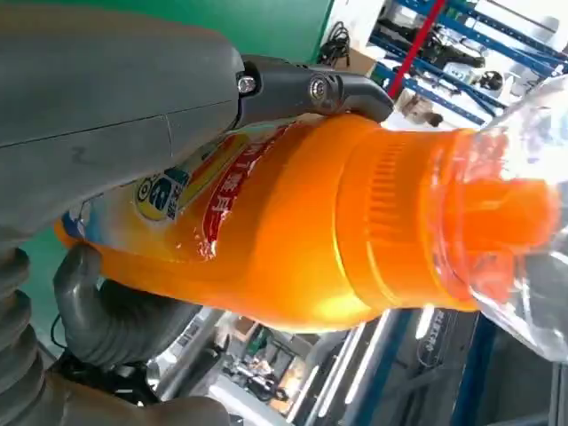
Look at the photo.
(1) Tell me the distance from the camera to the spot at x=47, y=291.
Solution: 448 millimetres
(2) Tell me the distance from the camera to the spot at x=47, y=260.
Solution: 426 millimetres
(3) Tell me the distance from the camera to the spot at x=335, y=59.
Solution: 998 millimetres
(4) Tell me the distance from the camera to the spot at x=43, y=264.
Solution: 425 millimetres
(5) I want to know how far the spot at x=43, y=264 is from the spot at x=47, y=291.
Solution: 44 millimetres
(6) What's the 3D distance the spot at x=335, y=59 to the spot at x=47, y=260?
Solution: 833 millimetres
